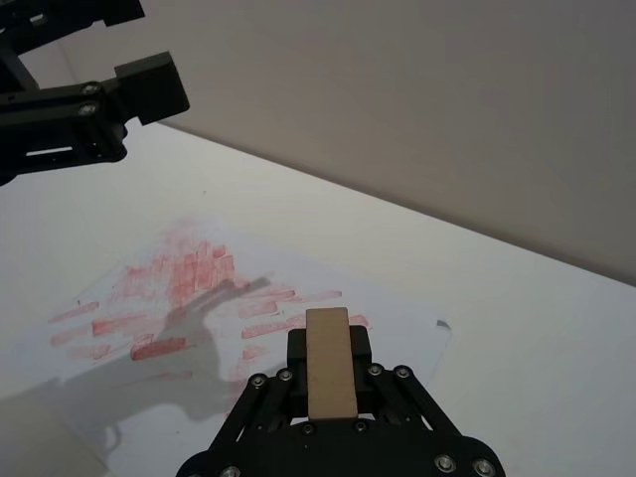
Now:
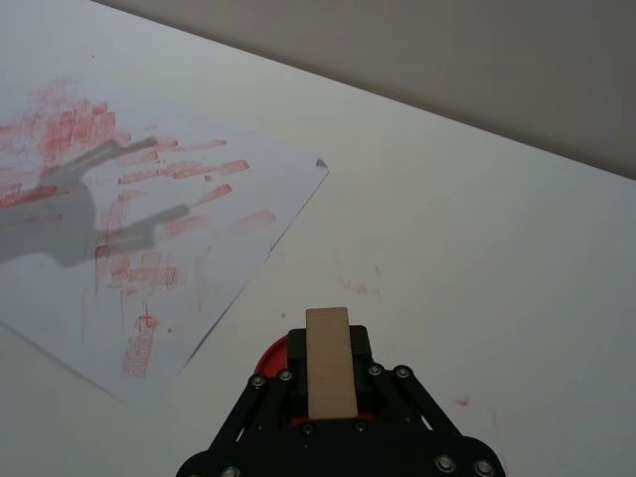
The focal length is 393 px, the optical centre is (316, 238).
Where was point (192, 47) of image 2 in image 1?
[298, 187]
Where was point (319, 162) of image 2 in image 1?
[440, 323]
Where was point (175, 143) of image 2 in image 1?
[292, 293]
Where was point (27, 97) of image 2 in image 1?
[154, 238]
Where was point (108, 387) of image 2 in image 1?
out of view
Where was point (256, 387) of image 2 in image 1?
on the gripper
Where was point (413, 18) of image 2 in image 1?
[528, 177]
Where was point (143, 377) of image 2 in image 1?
out of view
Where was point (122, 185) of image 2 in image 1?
[246, 339]
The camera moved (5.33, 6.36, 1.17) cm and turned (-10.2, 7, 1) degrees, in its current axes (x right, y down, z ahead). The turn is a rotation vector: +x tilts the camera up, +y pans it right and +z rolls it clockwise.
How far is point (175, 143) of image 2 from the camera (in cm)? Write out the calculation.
Match in image 1: (292, 293)
Lens distortion: small
Without the rotation = (292, 293) rotated by (10.2, -7, -1) degrees = (244, 224)
Parallax in y = 224 - 143 = 81 px
Pixels from centre = 224 - 238 = -14 px
Depth = (focal length * move down - pixels from centre * move ahead) / parallax = (393 * 6.36 - (-14) * 1.17) / 81 = (2499.48 - (-16.38)) / 81 = 2515.86 / 81 = 31.1 cm
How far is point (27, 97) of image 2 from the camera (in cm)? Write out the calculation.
Match in image 1: (154, 238)
Lens distortion: small
Without the rotation = (154, 238) rotated by (10.2, -7, -1) degrees = (91, 169)
Parallax in y = 169 - 97 = 72 px
Pixels from centre = 169 - 238 = -69 px
Depth = (focal length * move down - pixels from centre * move ahead) / parallax = (393 * 6.36 - (-69) * 1.17) / 72 = (2499.48 - (-80.73)) / 72 = 2580.21 / 72 = 35.8 cm
